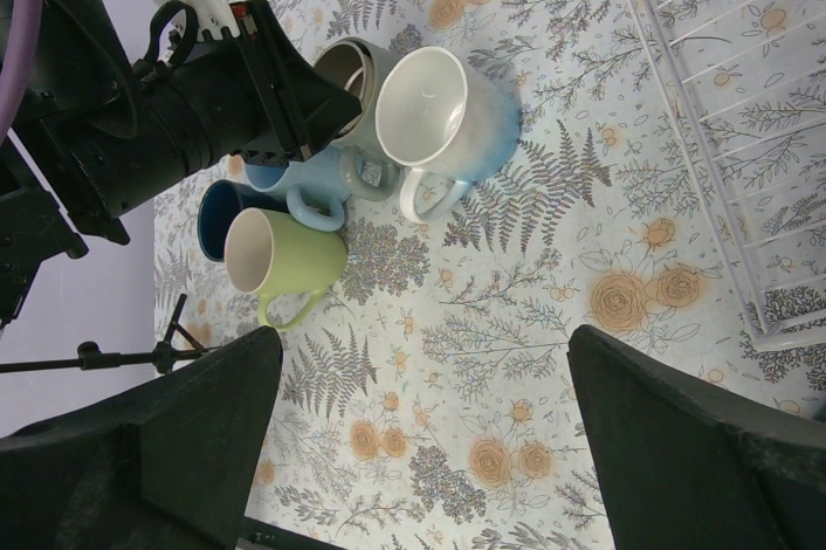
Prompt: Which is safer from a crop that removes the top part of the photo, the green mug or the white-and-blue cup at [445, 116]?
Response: The green mug

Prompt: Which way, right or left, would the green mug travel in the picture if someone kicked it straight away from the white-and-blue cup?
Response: Left

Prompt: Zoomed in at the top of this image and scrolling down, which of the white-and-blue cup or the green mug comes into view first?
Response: The white-and-blue cup

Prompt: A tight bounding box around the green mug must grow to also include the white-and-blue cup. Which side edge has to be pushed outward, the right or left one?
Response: Right

